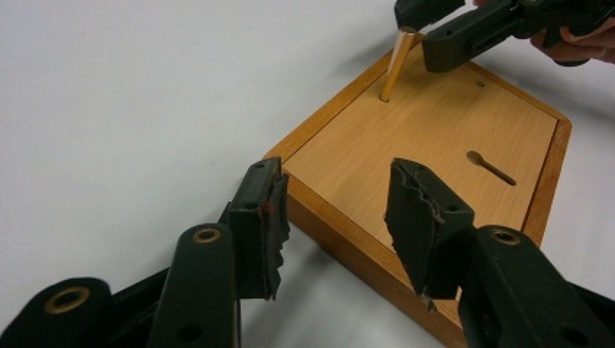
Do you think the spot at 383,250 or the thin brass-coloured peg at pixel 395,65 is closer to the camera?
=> spot at 383,250
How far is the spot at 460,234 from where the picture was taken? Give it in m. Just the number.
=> 0.070
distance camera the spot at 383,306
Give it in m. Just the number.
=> 0.132
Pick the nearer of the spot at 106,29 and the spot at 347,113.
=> spot at 347,113
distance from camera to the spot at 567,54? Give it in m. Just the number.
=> 0.188
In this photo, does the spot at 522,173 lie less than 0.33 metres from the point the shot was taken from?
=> Yes.
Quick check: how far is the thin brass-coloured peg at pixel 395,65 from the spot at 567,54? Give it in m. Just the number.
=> 0.114
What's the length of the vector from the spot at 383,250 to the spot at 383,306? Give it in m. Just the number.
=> 0.026
